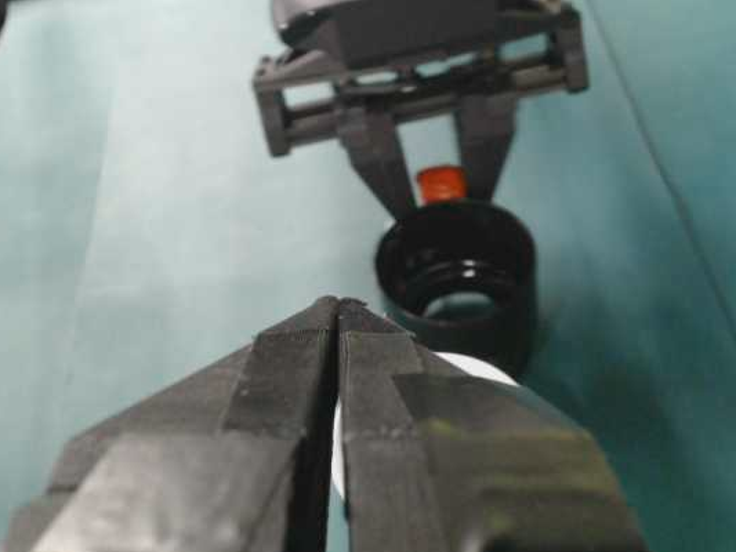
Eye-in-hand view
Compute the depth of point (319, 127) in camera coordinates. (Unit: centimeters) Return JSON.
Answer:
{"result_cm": 38.1}
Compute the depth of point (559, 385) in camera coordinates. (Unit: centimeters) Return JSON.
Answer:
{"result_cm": 40.2}
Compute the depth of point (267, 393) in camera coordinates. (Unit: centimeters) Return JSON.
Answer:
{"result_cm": 8.1}
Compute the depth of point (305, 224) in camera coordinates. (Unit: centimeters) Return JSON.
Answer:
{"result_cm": 50.9}
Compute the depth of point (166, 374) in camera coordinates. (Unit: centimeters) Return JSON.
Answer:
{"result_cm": 44.8}
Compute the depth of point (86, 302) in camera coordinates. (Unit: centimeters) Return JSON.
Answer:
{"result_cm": 49.6}
